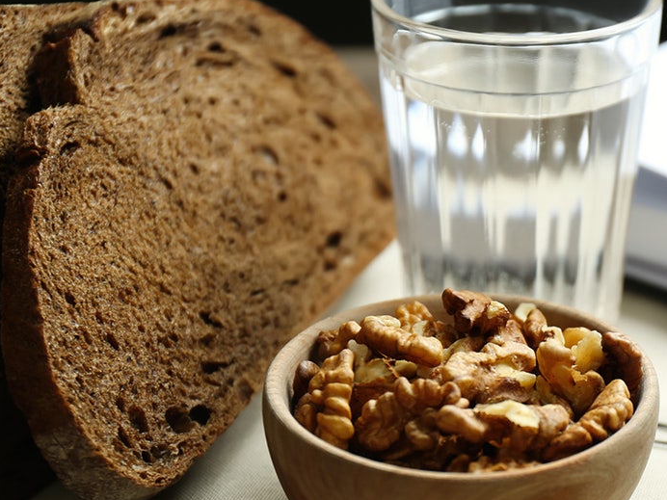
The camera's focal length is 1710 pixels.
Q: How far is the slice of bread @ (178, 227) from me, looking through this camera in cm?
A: 49.4 centimetres or so.
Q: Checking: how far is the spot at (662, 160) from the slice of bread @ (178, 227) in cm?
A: About 15.9 centimetres apart.
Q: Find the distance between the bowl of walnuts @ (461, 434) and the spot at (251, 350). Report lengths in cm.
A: I'd say 12.1 centimetres.
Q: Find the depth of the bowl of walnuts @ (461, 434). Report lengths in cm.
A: It's roughly 40.7 centimetres from the lens.
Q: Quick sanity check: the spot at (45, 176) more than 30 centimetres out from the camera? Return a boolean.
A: True
